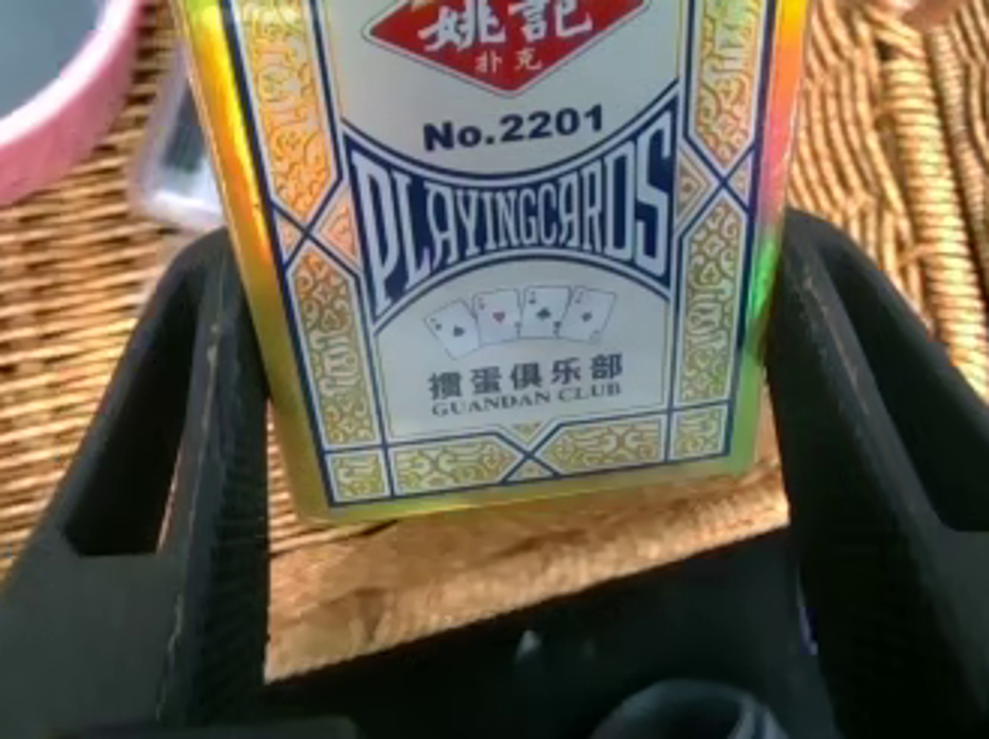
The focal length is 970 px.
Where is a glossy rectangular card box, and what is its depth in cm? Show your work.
Pixel: (491, 100)
Opposite edges: (208, 132), (789, 132)
Size in pixels = 789 - 208 = 581 px
Real size ≈ 5.6 cm
Depth = focal length × real size / size in pixels = 970 × 5.6 / 581 = 9.3 cm
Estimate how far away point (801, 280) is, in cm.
10.4
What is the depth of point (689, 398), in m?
0.111
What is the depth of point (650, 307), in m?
0.104
